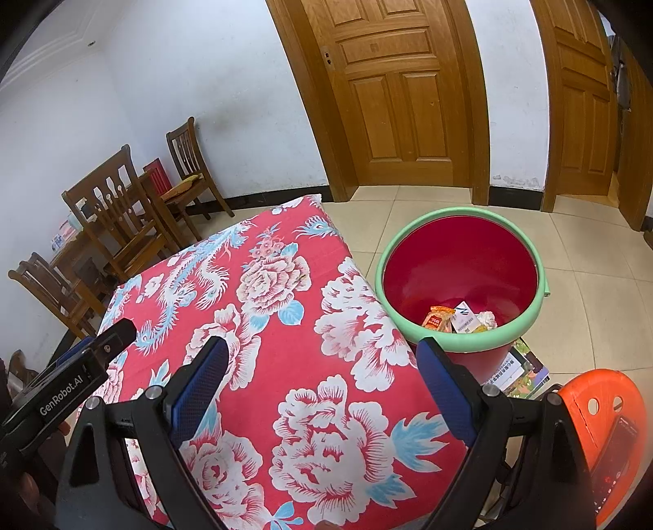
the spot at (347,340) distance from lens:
245 millimetres.
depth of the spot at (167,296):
401 millimetres.
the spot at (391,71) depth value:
1046 millimetres.
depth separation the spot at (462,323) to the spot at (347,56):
631 millimetres.
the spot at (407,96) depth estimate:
1125 millimetres.
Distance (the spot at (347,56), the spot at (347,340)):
1551 millimetres.
